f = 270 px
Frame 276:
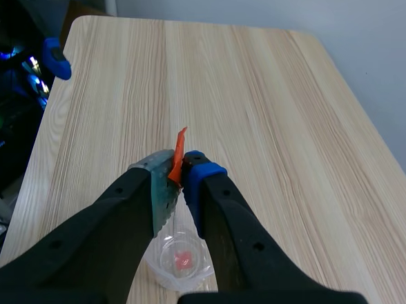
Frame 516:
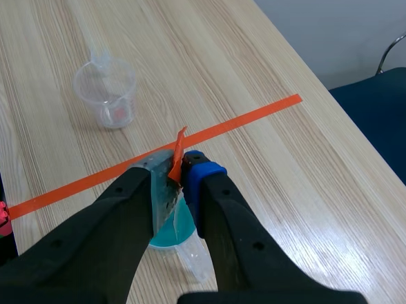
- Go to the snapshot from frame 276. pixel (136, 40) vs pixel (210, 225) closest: pixel (210, 225)
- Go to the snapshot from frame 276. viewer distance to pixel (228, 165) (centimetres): 41.7
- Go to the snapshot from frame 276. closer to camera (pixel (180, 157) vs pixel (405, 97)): pixel (180, 157)
